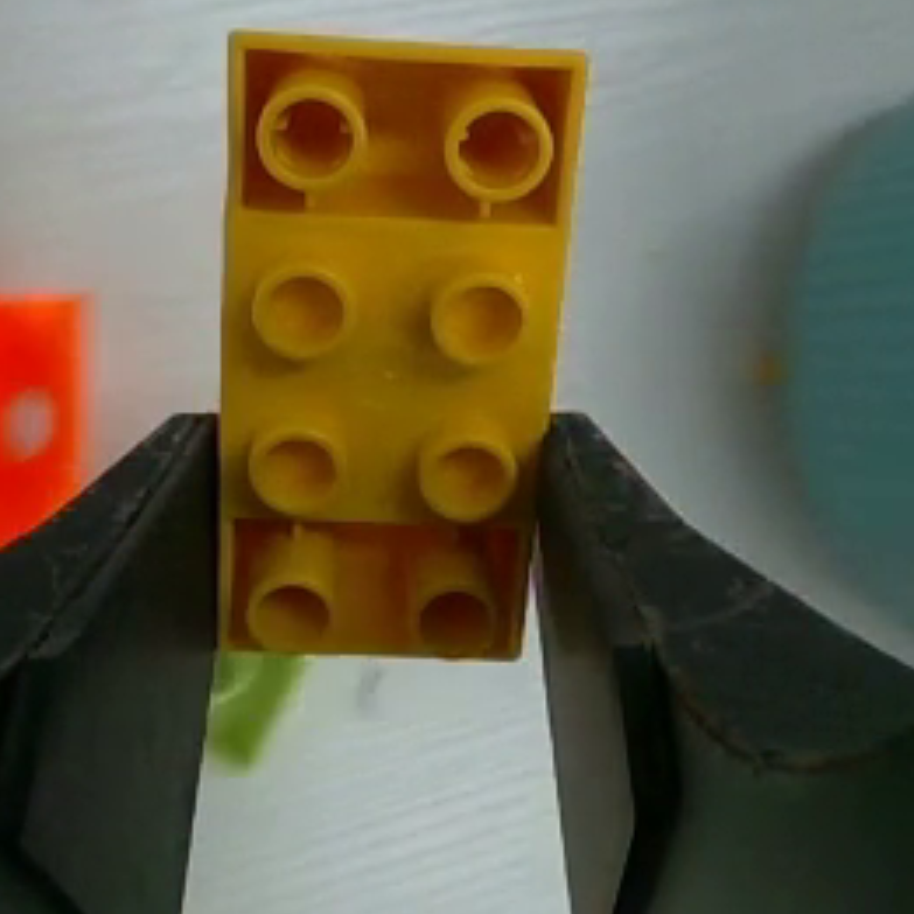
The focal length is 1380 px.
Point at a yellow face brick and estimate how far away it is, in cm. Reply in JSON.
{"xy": [397, 236], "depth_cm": 12.6}
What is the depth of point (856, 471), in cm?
28.2
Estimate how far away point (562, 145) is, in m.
0.126
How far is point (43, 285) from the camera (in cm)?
26.7
